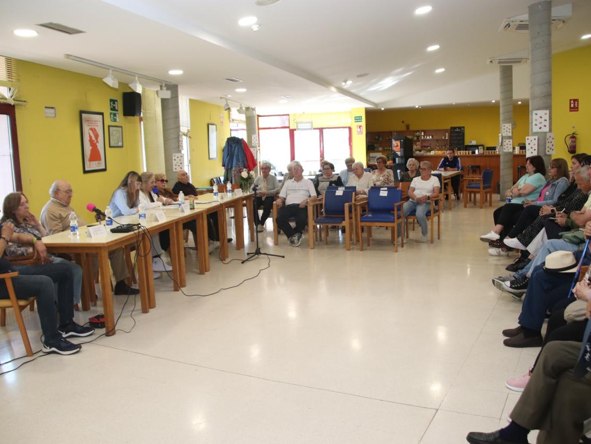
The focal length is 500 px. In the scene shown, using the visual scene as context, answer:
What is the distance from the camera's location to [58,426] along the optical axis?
2.61 meters

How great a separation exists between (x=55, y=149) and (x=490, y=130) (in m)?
14.1

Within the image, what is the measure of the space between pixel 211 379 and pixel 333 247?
4142 mm

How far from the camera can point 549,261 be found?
3.30m

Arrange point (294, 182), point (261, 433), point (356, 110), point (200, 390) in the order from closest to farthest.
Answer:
point (261, 433) < point (200, 390) < point (294, 182) < point (356, 110)

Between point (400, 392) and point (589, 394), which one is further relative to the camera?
point (400, 392)

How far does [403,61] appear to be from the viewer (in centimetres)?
970

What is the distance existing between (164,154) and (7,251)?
5.79 metres

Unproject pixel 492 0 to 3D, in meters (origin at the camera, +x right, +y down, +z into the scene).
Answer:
(2.51, -2.81, 6.34)

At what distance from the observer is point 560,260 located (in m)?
3.26

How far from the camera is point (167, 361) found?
11.1ft

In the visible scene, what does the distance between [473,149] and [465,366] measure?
42.1 ft

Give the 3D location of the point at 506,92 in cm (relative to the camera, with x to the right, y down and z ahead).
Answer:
(492, -301, 1161)

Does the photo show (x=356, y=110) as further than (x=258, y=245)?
Yes

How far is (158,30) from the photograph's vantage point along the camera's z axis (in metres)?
5.34

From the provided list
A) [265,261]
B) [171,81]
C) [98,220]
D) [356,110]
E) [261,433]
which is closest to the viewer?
[261,433]

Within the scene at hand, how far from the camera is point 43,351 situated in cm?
358

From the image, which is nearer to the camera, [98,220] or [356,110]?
[98,220]

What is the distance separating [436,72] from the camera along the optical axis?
1201cm

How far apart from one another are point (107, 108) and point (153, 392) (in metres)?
6.73

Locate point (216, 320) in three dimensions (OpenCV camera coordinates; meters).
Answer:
(-0.67, 0.83, 4.16)

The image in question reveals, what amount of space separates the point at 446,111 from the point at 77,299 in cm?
1546

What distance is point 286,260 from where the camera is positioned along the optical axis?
6.30 meters
